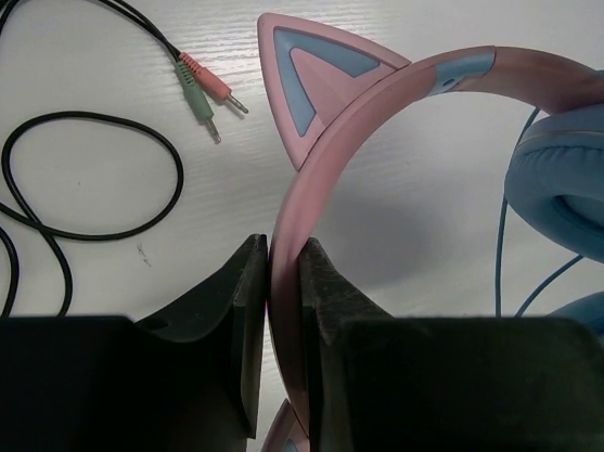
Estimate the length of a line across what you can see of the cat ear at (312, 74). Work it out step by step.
True size ≈ 4.0 cm
Opposite edges: (259, 19), (345, 108)
Size in the image = √((345 - 259)² + (108 - 19)²) = 124 px
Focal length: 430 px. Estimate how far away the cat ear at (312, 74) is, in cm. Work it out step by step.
Distance = focal length · true size / size in the image = 430 · 4.0 / 124 = 13.9 cm
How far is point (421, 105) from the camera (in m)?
0.274
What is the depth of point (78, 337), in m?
0.033
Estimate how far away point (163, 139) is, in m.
0.226
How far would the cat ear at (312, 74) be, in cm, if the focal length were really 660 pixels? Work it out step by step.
Distance = focal length · true size / size in the image = 660 · 4.0 / 124 = 21.3 cm
